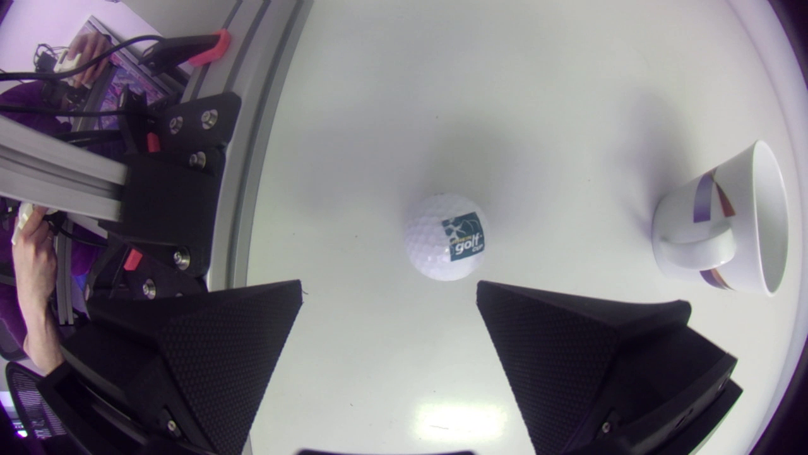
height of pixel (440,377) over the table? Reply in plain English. It's 0.0 centimeters up.
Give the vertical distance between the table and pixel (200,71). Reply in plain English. Its height is 3.9 centimeters.
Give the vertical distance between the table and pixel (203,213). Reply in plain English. Its height is 4.7 centimeters.
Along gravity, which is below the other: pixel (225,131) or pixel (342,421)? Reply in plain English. Pixel (342,421) is lower.
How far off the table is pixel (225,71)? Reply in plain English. It's 3.9 centimeters up.
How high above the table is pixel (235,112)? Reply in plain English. It's 4.1 centimeters up.
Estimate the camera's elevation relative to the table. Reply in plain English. It's 16.7 centimeters up.
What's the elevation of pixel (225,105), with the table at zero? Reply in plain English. It's 4.5 centimeters up.
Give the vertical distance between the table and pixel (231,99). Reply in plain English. It's 4.4 centimeters up.
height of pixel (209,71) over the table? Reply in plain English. Its height is 4.0 centimeters.
